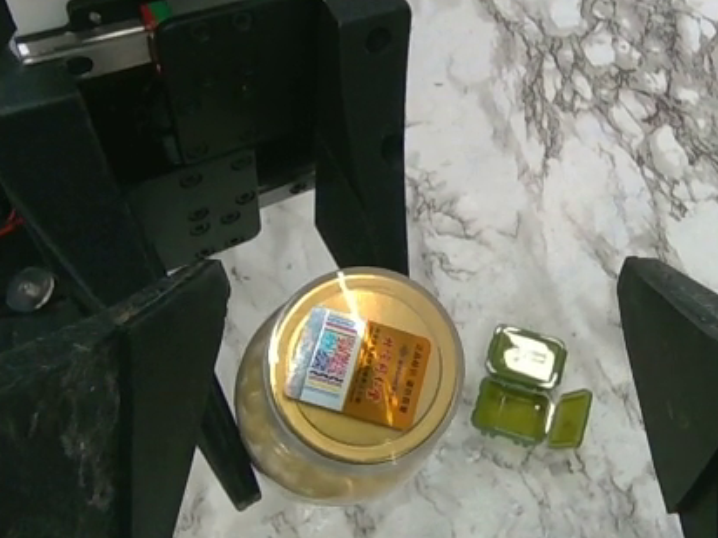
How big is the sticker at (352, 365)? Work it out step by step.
Physical size ≈ 2.5 cm
Edge pixels: (296, 348), (421, 387)
Size in pixels = √((421 − 296)² + (387 − 348)²) = 131 px
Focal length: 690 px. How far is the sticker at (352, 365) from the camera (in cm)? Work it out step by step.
Distance = focal length × physical size / size in pixels = 690 × 2.5 / 131 = 13.2 cm
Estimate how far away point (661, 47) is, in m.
0.489
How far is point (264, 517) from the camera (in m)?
0.369
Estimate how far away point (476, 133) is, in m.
0.468
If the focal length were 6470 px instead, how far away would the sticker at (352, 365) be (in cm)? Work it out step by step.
Distance = focal length × physical size / size in pixels = 6470 × 2.5 / 131 = 123.5 cm
